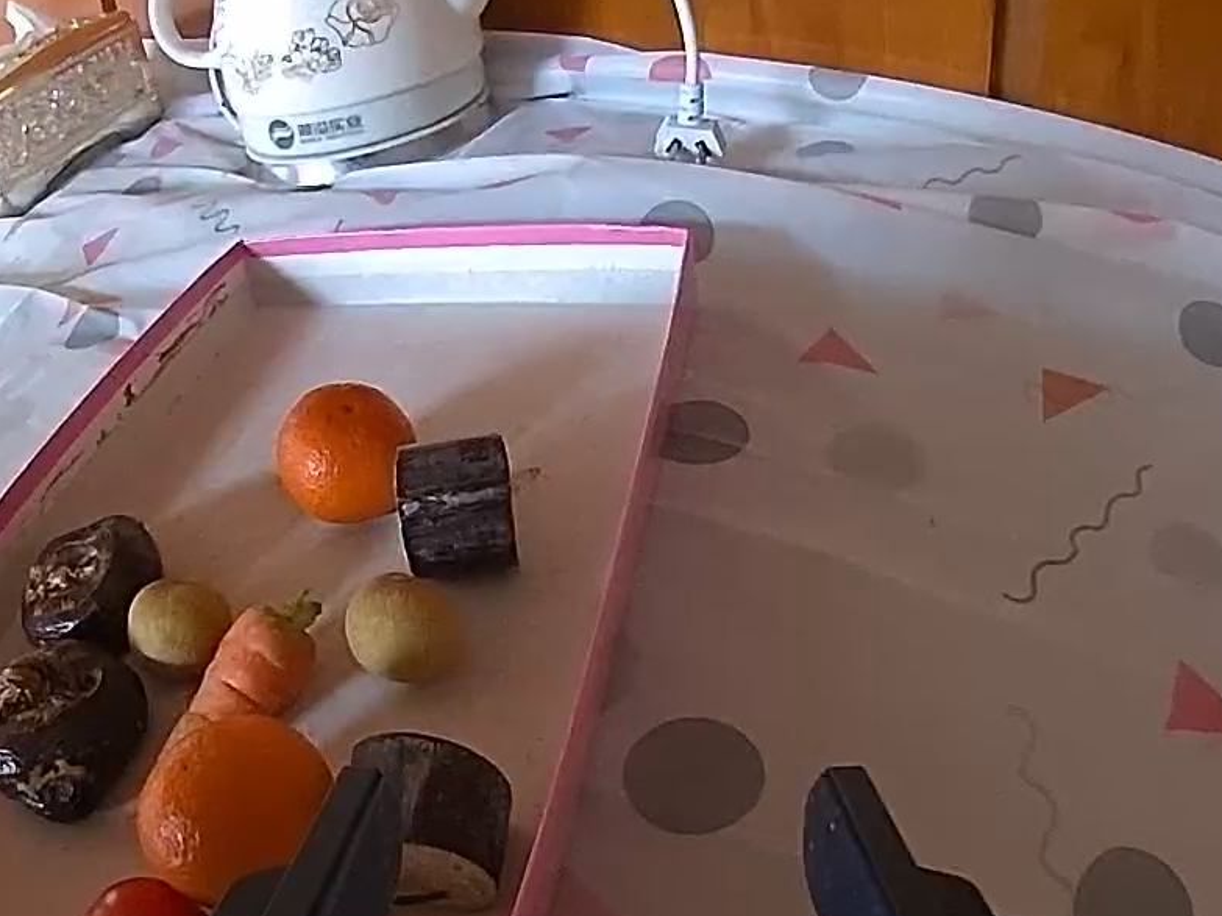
How far should the jaws open to grab the small tan-green round fruit located at x=400, y=628 in metres? No need to be exact. Number only.

0.03

The white electric kettle located at x=348, y=0 and the carrot located at x=261, y=663: which of them is farther from the lens?

white electric kettle

